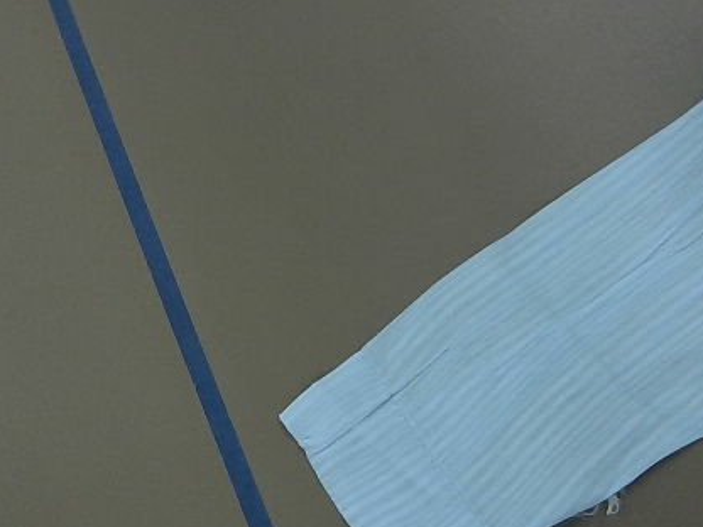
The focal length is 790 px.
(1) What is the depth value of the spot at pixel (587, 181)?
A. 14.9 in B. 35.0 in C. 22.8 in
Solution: A
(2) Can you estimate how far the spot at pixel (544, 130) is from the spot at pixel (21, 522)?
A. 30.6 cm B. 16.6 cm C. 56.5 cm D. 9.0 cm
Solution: A
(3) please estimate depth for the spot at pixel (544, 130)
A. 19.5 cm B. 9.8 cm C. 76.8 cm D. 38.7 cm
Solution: D
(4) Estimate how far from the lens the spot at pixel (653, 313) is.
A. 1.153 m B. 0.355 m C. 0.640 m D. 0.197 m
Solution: B
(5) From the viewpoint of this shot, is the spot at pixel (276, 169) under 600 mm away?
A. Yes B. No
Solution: A
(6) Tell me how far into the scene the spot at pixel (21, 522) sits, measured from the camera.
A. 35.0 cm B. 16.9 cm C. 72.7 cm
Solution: A
